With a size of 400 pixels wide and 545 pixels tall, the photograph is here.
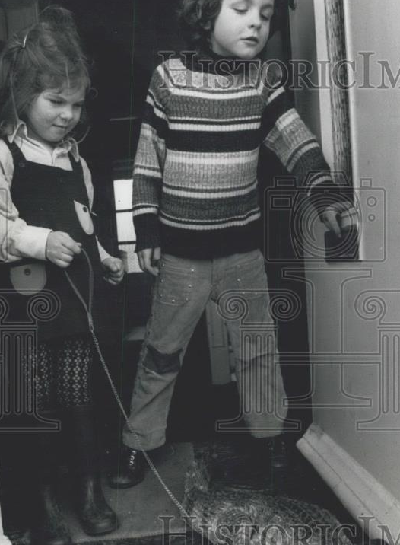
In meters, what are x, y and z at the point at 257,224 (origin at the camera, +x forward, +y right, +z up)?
(1.63, 0.14, 0.12)

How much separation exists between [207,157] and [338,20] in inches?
20.6

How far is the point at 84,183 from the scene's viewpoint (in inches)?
63.9

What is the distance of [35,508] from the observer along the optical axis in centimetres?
178

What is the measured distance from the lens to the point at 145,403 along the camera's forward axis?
5.45 ft

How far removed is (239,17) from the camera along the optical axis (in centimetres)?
156

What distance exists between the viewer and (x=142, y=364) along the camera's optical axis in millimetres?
1652

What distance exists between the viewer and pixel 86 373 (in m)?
1.69

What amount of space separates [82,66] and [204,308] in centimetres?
66

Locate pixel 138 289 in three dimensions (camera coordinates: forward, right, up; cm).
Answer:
(163, -15, -4)

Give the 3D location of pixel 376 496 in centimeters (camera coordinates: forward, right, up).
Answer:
(178, 50, -63)

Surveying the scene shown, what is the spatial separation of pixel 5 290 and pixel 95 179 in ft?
1.18

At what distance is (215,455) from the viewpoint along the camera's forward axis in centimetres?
171

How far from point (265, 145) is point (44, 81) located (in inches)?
22.1

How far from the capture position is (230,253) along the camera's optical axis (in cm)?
163

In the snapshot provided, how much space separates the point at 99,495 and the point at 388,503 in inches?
31.4

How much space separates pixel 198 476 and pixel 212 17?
117 cm

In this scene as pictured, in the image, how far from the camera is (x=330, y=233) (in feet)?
5.46
